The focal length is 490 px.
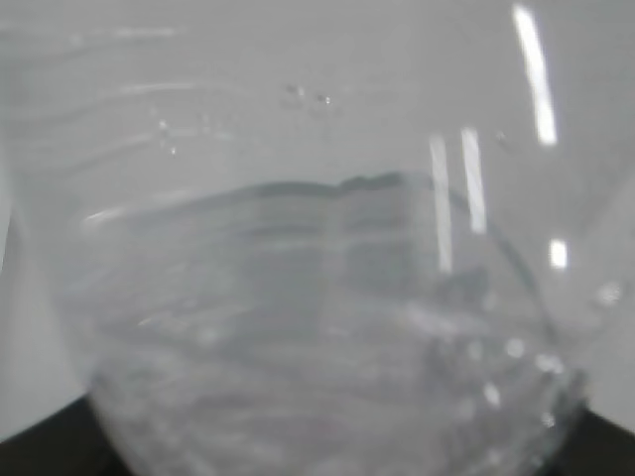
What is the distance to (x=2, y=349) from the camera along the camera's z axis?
0.397 metres

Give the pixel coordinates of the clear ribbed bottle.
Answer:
(317, 248)

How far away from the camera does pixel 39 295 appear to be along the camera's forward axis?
409 millimetres

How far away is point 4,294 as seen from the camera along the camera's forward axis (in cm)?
41.1

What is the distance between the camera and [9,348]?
397 mm

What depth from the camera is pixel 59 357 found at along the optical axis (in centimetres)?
39.4

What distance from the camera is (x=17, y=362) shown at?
393 millimetres
